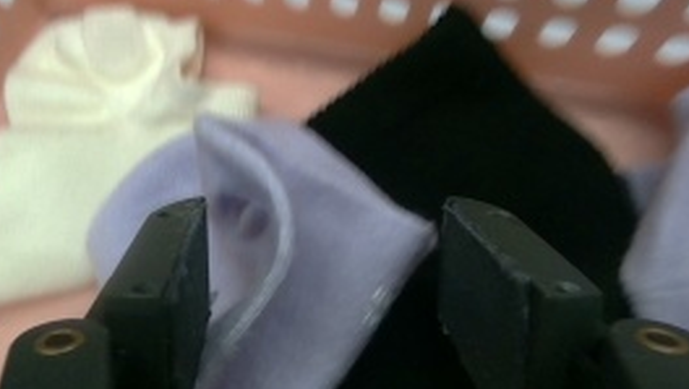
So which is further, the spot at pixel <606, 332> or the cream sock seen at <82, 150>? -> I think the cream sock seen at <82, 150>.
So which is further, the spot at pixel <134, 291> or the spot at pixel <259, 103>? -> I think the spot at pixel <259, 103>.
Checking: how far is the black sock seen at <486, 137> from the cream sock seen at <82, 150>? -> About 11.7 cm apart.
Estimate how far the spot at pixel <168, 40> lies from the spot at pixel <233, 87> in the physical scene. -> My estimate is 2.7 cm.
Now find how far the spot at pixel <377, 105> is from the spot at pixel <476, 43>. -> 3.1 cm
